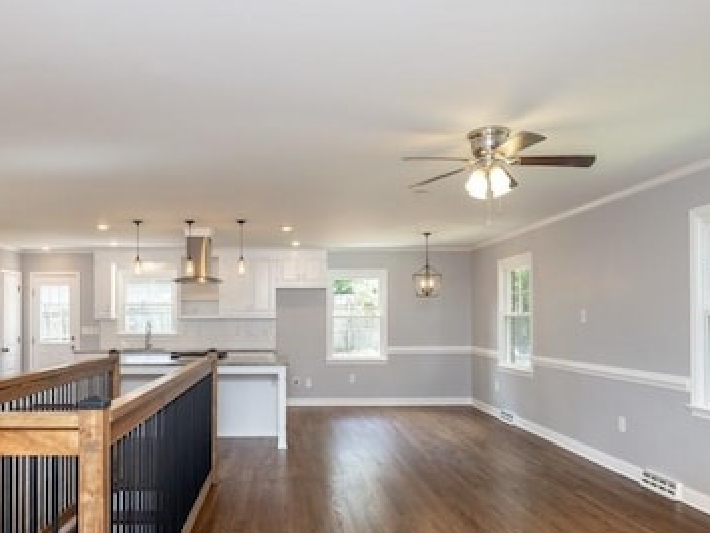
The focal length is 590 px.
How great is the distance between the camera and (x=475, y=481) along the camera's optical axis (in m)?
4.97

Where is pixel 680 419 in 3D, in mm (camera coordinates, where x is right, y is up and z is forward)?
(2441, -1177, 4650)

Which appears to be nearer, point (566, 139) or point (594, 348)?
point (566, 139)

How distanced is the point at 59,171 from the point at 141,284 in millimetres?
4445

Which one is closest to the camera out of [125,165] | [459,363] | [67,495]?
[67,495]

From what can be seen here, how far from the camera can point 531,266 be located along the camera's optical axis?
7.33 meters

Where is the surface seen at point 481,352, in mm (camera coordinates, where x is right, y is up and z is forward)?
(1838, -1312, 8900)

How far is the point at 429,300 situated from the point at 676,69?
6.60 meters

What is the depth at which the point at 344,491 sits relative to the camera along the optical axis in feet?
15.0

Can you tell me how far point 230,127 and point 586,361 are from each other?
14.3 feet

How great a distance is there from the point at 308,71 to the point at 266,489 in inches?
129

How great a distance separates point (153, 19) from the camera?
7.13 ft

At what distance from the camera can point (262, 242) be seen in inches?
318

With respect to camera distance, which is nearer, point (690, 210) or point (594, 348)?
point (690, 210)

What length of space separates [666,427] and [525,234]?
127 inches

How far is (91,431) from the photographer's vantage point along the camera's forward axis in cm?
170

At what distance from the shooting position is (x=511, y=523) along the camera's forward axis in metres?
3.95

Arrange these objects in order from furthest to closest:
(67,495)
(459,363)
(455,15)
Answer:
(459,363) > (67,495) > (455,15)

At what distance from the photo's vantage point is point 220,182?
465 centimetres

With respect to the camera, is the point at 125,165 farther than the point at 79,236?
No

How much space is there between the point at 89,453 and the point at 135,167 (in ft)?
9.54

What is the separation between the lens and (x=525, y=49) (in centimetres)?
257

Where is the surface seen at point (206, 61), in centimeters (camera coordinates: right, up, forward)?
(-64, 86, 253)
